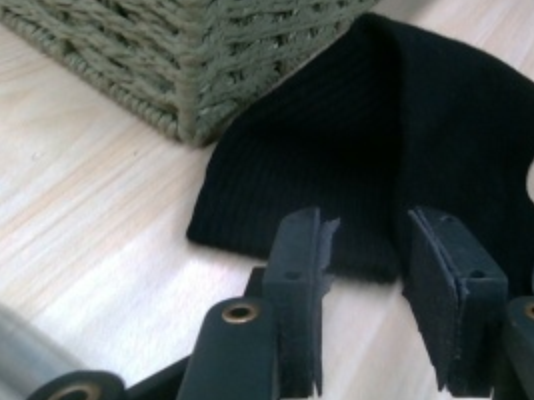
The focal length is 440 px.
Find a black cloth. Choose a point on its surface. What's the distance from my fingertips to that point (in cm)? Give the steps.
Where the fingertips would meet: at (363, 244), depth ~ 11.4 cm
Black cloth: at (407, 125), depth ~ 14.9 cm
Forward = object depth - fingertip depth = 14.9 - 11.4 = 3.5 cm
Right of the fingertips ~ 1.8 cm
Down from the fingertips ~ -3.9 cm
Straight-line distance = sqrt(forward**2 + right**2 + down**2) = sqrt(3.5**2 + 1.8**2 + (-3.9)**2) = 5.5 cm
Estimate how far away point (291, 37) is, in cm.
18.4
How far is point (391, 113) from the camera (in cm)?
15.6
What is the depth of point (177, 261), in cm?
13.6
